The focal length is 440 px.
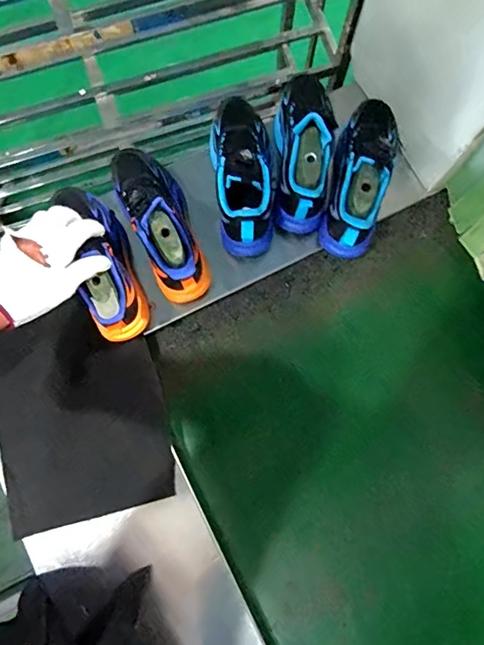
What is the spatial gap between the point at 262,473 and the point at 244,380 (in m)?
0.139

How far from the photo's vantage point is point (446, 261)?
715mm

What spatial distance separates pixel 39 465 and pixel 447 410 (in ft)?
1.971

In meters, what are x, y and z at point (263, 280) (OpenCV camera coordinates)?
(0.035, -0.067, 0.702)

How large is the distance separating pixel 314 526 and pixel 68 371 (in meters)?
0.426

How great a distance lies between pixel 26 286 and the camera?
0.512 m

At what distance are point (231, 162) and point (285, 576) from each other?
588mm

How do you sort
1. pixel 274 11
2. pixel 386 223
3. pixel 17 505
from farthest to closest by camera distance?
pixel 274 11
pixel 386 223
pixel 17 505

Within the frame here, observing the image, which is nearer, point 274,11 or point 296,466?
point 296,466

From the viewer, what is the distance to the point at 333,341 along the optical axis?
0.695 metres

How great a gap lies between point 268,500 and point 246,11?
98.3 cm

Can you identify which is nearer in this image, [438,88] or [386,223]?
[438,88]

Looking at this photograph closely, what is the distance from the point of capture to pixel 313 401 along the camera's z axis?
68.0cm

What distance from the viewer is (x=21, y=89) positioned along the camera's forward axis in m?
0.920

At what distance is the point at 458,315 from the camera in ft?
2.305

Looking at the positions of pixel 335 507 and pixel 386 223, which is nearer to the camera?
pixel 335 507

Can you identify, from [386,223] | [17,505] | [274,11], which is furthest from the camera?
[274,11]

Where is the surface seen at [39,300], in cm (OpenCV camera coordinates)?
(-23.8, -2.6, 51.8)

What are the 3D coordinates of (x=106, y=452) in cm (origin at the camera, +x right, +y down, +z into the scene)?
(-19.7, 18.8, 63.9)

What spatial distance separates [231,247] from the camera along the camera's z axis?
2.178 ft

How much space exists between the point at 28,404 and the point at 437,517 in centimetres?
62.3

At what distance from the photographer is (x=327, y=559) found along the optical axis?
0.639m

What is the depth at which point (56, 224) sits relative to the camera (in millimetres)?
520
